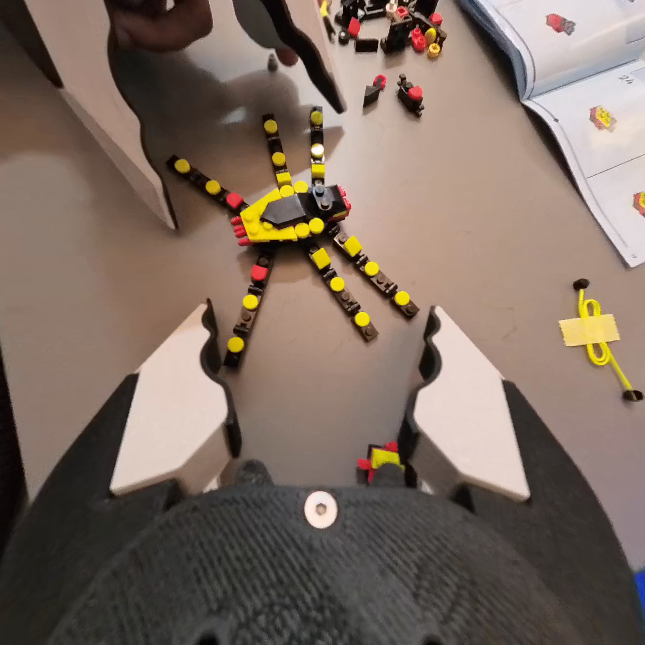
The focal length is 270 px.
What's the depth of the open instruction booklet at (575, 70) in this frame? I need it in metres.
0.187 m
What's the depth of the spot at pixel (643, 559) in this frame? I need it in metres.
0.140 m
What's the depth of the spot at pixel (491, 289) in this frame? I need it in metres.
0.164 m
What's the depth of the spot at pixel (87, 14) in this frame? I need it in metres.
0.101 m
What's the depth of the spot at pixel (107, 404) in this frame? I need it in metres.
0.075 m
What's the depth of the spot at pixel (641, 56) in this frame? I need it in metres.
0.200 m
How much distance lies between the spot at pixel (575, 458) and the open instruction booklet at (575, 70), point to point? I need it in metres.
0.254 m
